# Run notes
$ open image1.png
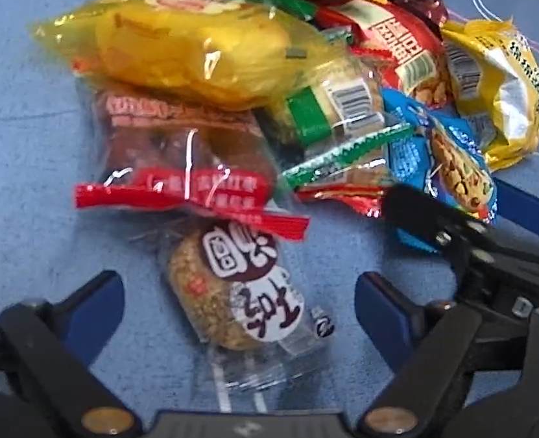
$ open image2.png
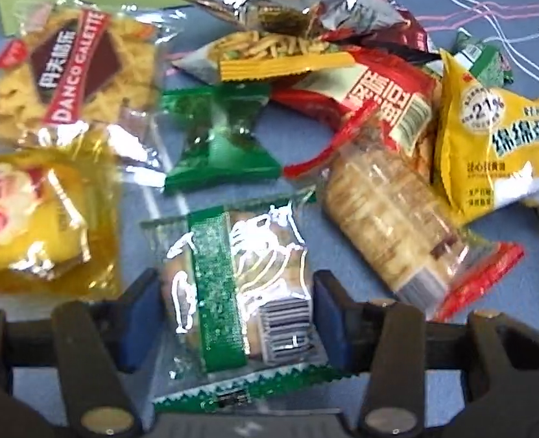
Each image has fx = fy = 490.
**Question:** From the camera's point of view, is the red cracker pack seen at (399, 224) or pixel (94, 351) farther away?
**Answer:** red cracker pack seen at (399, 224)

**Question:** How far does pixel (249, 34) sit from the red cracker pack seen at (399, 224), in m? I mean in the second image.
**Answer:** 0.113

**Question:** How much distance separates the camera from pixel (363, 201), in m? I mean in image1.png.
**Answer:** 0.208

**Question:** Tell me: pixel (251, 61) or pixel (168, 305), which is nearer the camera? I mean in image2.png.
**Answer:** pixel (168, 305)

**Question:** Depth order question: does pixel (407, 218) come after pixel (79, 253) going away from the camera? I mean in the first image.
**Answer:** yes

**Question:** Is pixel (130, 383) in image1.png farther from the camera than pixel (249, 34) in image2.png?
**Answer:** no

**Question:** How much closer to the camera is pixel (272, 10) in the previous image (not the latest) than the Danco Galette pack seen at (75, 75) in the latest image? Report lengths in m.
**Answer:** 0.044

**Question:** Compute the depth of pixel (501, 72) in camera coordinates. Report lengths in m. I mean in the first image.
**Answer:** 0.244

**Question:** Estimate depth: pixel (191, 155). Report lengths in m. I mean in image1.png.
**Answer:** 0.153

